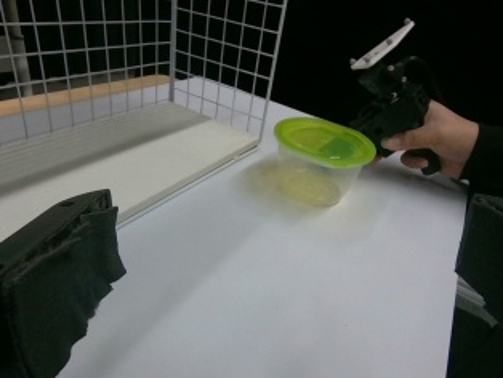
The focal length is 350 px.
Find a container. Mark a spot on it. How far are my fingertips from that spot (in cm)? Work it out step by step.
Where the fingertips would meet: pixel (284, 215), depth: about 11.4 cm
Container: pixel (319, 173), depth: about 34.5 cm
Ahead = object depth - fingertip depth = 34.5 - 11.4 = 23.1 cm
Right of the fingertips: about 5.4 cm
Down from the fingertips: about -2.6 cm
Distance = sqrt(ahead^2 + right^2 + down^2) = sqrt(23.1^2 + 5.4^2 + (-2.6)^2) = 23.9 cm
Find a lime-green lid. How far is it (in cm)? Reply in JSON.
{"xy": [324, 141], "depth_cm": 38.5}
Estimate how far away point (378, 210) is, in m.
0.374
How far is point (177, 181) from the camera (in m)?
0.328
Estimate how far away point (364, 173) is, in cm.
44.2
